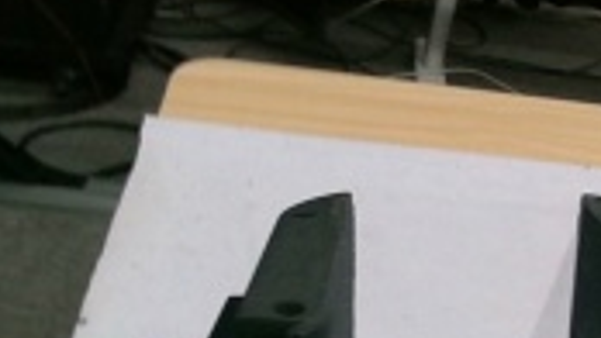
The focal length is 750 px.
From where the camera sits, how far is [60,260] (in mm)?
1176

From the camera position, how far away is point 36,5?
4.499 ft

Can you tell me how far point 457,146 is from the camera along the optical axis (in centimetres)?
38.0

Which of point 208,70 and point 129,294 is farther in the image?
point 208,70

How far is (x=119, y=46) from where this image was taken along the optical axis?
1.489 metres

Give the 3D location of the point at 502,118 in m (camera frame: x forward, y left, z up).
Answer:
(0.405, -0.111, 0.028)

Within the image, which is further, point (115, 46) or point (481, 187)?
point (115, 46)

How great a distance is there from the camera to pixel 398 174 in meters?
0.326

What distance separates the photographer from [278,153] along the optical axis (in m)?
0.329

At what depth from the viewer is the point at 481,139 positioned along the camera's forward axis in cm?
38.6

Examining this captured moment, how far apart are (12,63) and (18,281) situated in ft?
1.601

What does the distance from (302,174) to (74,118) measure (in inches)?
47.99

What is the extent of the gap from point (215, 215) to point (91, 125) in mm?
1210

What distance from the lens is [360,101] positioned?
40.5 centimetres

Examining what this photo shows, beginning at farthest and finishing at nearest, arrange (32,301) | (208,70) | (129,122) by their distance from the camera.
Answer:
(129,122), (32,301), (208,70)

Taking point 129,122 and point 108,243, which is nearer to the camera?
point 108,243

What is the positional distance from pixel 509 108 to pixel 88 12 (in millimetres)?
1116

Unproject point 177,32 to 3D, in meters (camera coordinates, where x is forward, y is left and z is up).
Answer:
(1.705, 0.253, 0.287)

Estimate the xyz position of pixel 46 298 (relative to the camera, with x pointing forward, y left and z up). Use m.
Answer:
(1.116, 0.356, -0.187)

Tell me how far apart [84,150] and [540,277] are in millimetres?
1207

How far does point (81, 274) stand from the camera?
1.158m

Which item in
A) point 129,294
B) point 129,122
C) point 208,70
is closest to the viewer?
point 129,294

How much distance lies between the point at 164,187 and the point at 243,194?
3.0 centimetres
